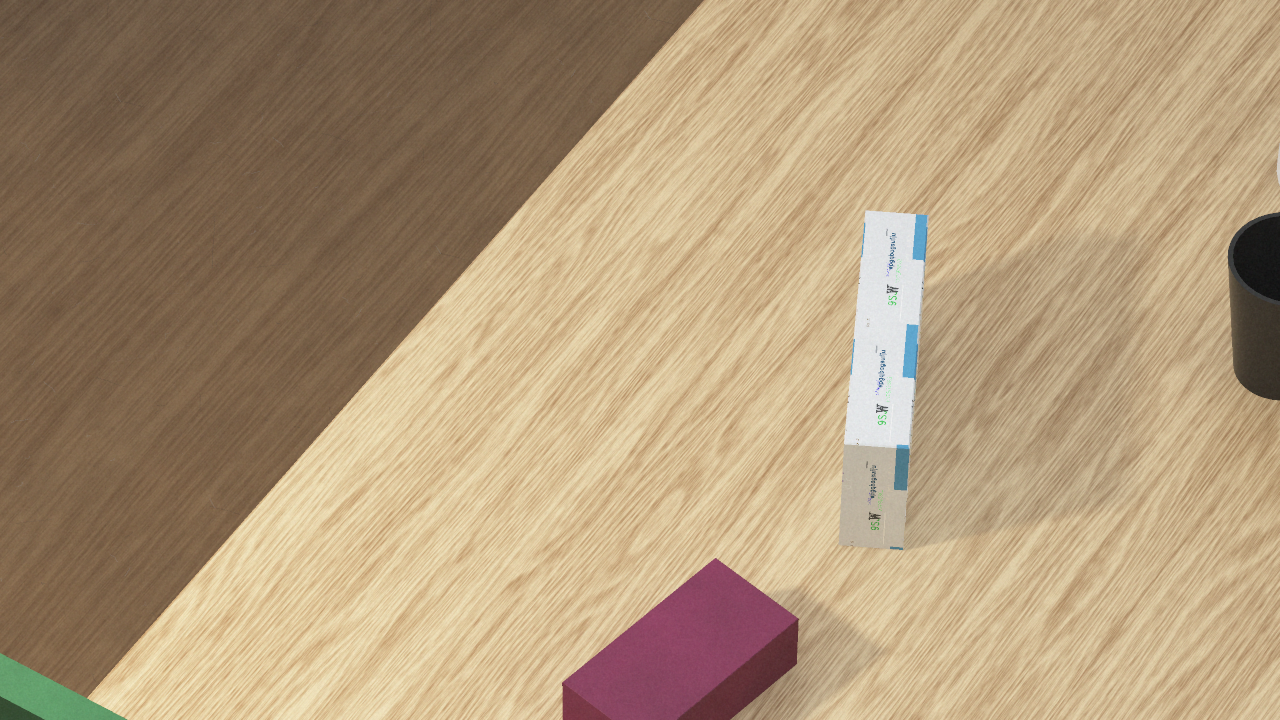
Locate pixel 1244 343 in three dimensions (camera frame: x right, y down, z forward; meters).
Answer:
(0.342, -0.009, 3.243)

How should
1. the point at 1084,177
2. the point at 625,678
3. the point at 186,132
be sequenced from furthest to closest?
the point at 186,132 → the point at 1084,177 → the point at 625,678

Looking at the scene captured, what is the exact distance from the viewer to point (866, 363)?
316.8cm

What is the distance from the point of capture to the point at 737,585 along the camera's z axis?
3.12 metres

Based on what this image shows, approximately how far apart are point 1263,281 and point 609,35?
128.6 centimetres

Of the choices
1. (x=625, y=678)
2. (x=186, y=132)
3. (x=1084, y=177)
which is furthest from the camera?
(x=186, y=132)

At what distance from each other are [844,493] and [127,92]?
1.40m

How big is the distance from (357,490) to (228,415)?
3.307 ft

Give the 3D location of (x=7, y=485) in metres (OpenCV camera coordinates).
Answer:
(-0.461, 0.091, 4.171)

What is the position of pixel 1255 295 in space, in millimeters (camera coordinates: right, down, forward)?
(344, -36, 3199)

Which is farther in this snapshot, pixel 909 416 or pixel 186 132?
pixel 186 132

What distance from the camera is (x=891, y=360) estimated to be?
124.80 inches

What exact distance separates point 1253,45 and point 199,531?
1.02 metres

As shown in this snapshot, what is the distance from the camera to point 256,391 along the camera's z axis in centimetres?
423.3

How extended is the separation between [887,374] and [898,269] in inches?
3.11

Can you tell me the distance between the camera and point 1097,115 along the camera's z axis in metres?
3.42

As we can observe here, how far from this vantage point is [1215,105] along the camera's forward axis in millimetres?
3425

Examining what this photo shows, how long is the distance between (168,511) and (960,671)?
1.14m

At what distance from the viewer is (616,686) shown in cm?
307.7

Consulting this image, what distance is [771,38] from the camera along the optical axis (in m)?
3.46

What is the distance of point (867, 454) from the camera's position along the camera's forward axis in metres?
3.13

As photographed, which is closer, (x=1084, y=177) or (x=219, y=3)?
(x=1084, y=177)

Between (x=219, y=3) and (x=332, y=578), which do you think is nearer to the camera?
(x=332, y=578)
